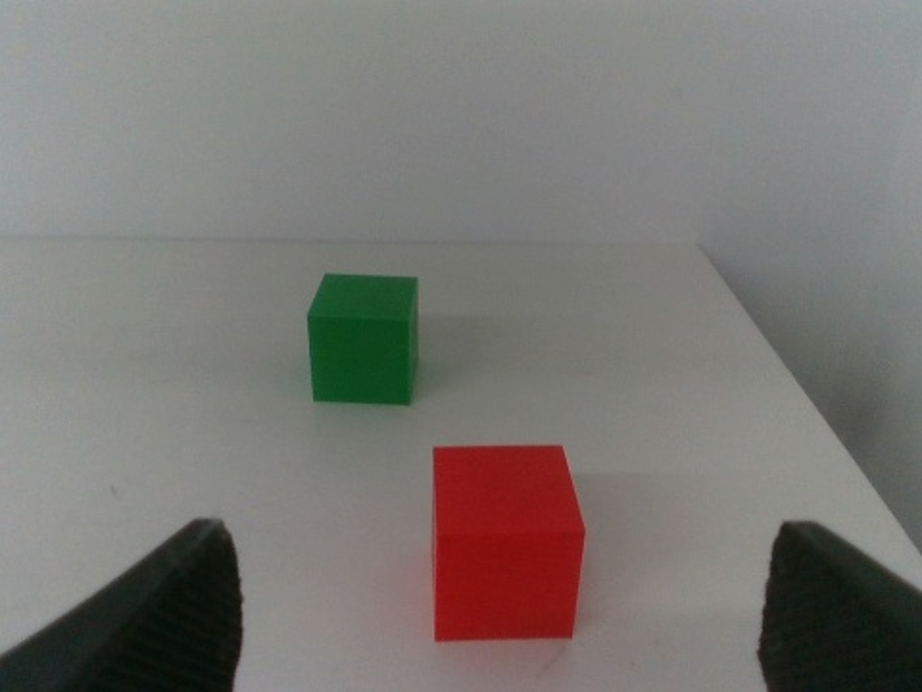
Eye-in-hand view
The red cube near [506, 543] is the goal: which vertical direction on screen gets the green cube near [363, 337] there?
Down
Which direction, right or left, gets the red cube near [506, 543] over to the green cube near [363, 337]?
Left
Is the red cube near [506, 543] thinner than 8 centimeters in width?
Yep
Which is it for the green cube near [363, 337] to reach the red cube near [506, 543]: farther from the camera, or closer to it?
Closer
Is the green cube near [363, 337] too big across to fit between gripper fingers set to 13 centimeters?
Nope
